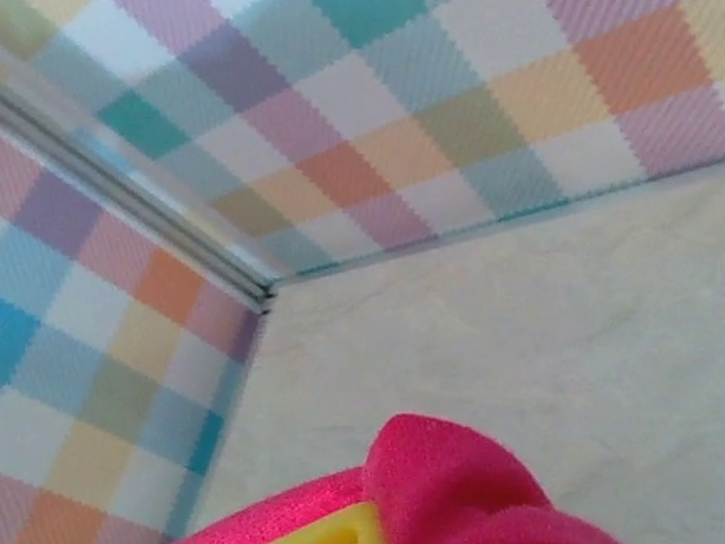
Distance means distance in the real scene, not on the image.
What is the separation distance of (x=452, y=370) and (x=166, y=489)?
0.446 metres

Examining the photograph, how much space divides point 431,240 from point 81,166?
0.453m

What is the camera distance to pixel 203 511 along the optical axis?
2.629ft

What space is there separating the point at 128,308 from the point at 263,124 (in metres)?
0.326

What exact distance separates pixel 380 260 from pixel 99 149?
0.386 metres

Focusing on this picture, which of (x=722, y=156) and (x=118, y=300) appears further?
(x=118, y=300)

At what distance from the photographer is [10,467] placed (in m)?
0.731

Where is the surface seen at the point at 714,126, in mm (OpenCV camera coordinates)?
(316, -131, 582)

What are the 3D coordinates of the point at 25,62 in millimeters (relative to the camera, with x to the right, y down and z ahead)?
(-373, -232, 745)

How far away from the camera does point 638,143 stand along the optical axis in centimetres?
62.0

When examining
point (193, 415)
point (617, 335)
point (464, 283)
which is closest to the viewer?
point (617, 335)

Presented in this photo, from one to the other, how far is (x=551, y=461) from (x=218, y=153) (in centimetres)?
51.5

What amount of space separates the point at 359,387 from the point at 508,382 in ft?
0.636

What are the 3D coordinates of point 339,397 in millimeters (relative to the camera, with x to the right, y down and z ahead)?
(-27, 145, 755)

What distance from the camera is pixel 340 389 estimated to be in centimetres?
76.2

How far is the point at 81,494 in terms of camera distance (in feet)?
2.569

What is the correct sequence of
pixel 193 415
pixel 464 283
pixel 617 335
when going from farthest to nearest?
pixel 193 415, pixel 464 283, pixel 617 335

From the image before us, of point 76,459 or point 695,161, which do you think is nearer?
point 695,161

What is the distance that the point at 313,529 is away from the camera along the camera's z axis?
3.16 inches

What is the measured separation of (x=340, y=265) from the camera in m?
0.928

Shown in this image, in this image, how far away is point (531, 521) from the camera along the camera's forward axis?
0.074m

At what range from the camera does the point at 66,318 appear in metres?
0.814

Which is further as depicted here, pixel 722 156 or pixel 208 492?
pixel 208 492
